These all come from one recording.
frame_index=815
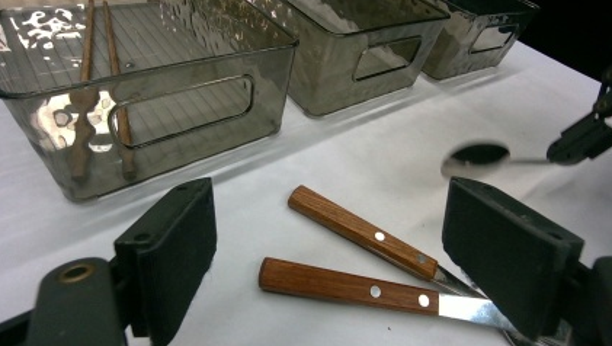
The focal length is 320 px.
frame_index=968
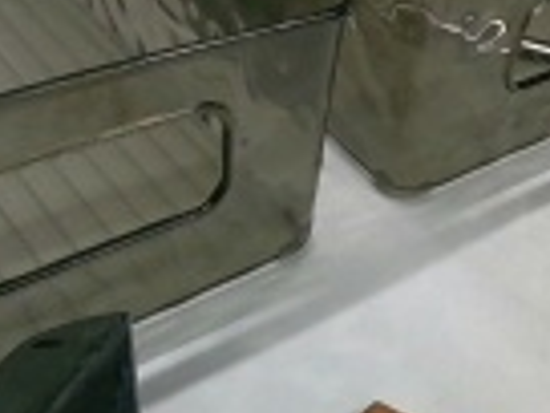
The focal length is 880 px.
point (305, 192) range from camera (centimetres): 23.5
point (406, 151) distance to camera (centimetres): 26.1
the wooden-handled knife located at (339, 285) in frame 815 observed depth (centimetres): 16.8
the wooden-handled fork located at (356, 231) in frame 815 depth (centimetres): 19.3
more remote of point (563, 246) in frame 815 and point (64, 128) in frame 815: point (64, 128) in frame 815
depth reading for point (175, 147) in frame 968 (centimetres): 27.6
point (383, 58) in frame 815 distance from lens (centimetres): 33.4
